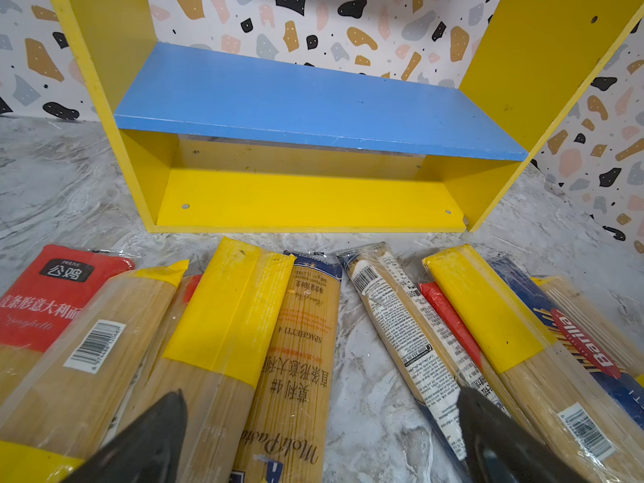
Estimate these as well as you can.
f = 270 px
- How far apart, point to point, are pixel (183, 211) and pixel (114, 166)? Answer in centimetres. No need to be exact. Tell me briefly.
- Close to 16 cm.
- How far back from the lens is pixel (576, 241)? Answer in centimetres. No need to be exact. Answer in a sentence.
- It's about 51 cm away.
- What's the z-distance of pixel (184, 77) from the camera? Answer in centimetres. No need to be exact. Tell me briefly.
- Close to 33 cm.
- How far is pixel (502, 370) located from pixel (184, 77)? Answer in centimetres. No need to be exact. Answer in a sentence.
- It comes to 47 cm.
